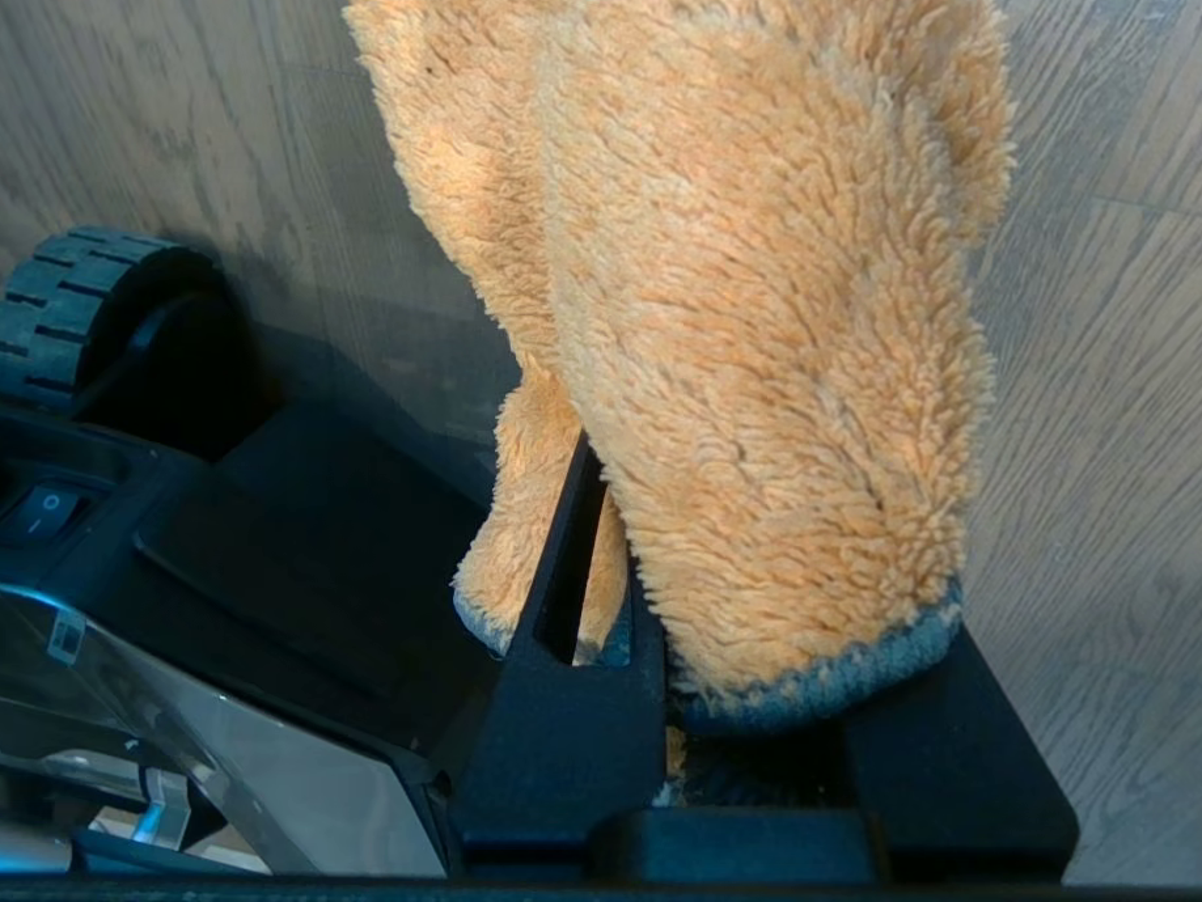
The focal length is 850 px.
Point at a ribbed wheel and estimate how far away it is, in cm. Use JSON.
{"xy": [97, 278], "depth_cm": 37.9}
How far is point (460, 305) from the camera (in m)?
0.448
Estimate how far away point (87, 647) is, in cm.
29.5
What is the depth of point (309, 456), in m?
0.421
